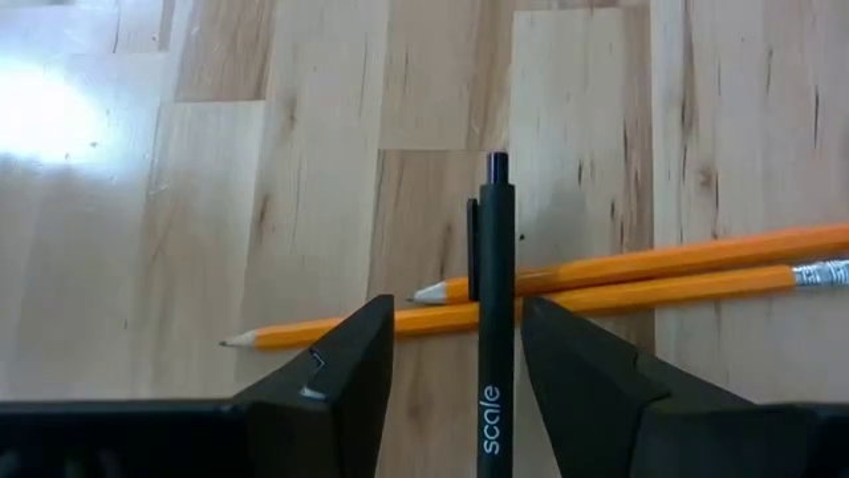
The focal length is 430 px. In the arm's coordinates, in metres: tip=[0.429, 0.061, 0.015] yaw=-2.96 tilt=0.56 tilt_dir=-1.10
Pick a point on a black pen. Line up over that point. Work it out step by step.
Black pen: at (495, 292)
Where the gripper would land: (469, 317)
Offset right in the picture ≈ 0.007 m
Offset up in the picture ≈ 0.006 m
Picture right, in the arm's axes = (cos(yaw), sin(yaw)) = (cos(-2.96), sin(-2.96)) = (-0.984, -0.181)
Picture up, in the arm's axes = (-sin(yaw), cos(yaw)) = (0.181, -0.984)
Move = offset right × picture right + offset up × picture up = 0.007 × (-0.984, -0.181) + 0.006 × (0.181, -0.984) = (-0.006, -0.007) m
Target = tip + move = (0.429, 0.061) + (-0.006, -0.007) = (0.423, 0.054) m
Length of the move = √((-0.006)² + (-0.007)²) = 0.009 m
Already lined up (within 0.02 m)? 0.009 < 0.02, so yes
